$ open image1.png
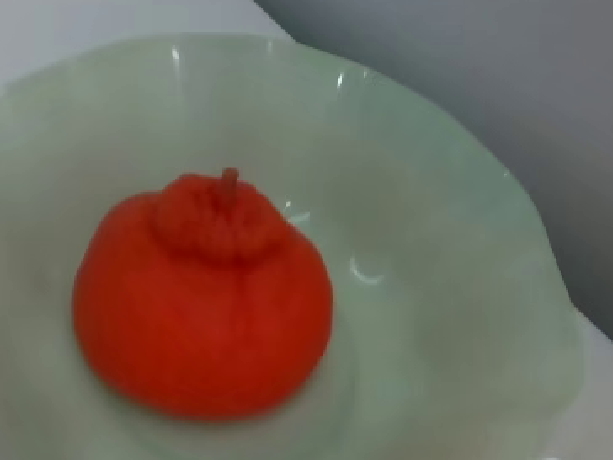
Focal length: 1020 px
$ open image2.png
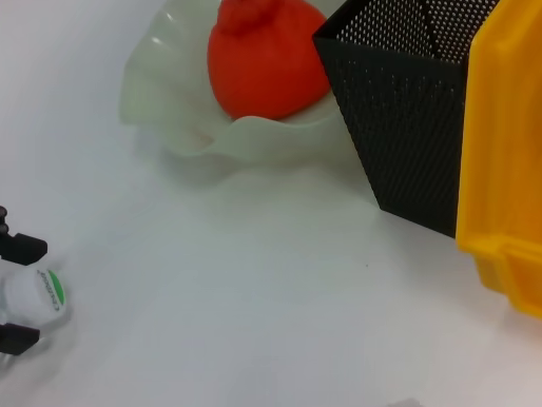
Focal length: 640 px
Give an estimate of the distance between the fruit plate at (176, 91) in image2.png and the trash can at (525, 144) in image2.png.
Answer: 26.5 cm
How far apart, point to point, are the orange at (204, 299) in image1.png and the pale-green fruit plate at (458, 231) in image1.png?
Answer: 10.5 cm
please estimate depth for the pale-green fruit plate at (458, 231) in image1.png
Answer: 37.2 cm
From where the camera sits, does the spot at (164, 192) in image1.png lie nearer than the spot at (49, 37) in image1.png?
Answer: yes
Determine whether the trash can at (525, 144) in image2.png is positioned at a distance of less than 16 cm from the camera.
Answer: no
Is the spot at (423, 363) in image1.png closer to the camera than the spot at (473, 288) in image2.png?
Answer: no
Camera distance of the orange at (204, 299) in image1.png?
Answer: 31.8 cm
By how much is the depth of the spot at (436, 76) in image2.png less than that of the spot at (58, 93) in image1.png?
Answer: 13.3 cm
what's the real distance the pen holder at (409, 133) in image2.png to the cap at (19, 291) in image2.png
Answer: 20.9 cm
